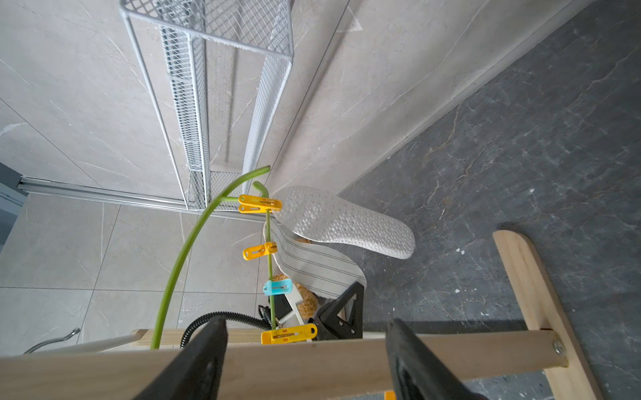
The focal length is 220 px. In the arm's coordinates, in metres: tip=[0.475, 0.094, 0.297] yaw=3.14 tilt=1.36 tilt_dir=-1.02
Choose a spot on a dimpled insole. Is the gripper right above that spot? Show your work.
Dimpled insole: at (346, 221)
Spot straight below the gripper: (627, 338)
Offset right in the image ≈ -0.151 m
Offset up in the image ≈ 0.133 m
Image right, in the arm's axes = (cos(yaw), sin(yaw)) = (cos(3.14), sin(3.14)) = (-1.000, 0.002)
Image up, in the arm's axes = (-sin(yaw), cos(yaw)) = (-0.002, -1.000)
Move = offset right × image right + offset up × image up = -0.151 × (-1.000, 0.002) + 0.133 × (-0.002, -1.000) = (0.151, -0.133) m
Goal = tip + move = (0.475, 0.094) + (0.151, -0.133) = (0.626, -0.039) m
Distance to move = √(0.151² + (-0.133)²) = 0.201 m
Lined up (within 0.02 m)? 0.201 ≥ 0.02, so no
